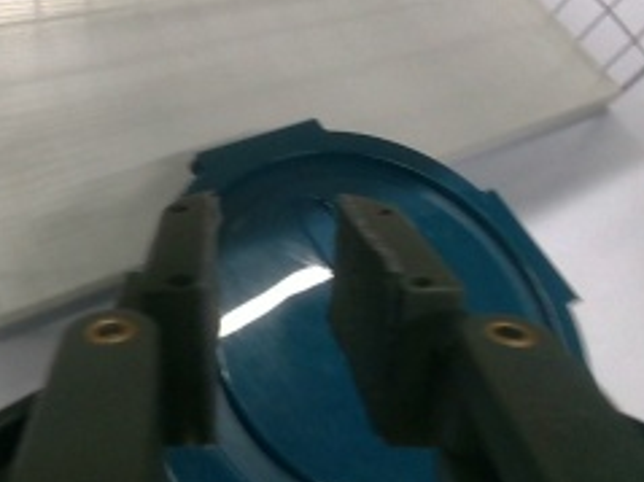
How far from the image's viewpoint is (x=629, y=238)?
355mm

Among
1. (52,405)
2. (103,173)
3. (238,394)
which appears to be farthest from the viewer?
(103,173)

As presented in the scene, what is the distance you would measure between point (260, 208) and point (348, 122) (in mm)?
127

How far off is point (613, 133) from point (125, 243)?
318mm

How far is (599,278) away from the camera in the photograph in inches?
13.01

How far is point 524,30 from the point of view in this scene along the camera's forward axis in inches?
15.45

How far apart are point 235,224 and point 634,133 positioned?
323 millimetres

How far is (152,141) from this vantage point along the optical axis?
0.828ft

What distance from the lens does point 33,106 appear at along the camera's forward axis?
0.239 meters

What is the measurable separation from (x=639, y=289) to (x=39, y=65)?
32.5cm

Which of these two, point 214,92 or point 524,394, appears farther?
point 214,92

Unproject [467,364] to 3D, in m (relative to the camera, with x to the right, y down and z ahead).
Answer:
(0.018, 0.016, 0.077)

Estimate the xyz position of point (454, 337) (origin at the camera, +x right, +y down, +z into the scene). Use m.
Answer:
(0.018, 0.013, 0.083)

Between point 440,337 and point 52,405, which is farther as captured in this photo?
point 440,337

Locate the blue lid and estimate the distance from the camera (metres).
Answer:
[510,251], 0.217 metres

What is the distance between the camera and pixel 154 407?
0.203 ft

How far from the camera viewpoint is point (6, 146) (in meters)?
0.224

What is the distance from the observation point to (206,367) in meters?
0.082
